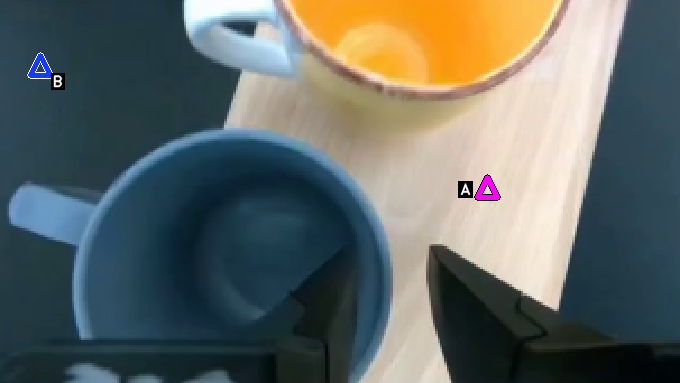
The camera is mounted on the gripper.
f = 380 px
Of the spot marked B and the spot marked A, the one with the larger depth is the spot marked B.
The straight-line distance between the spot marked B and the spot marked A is 27.4cm.
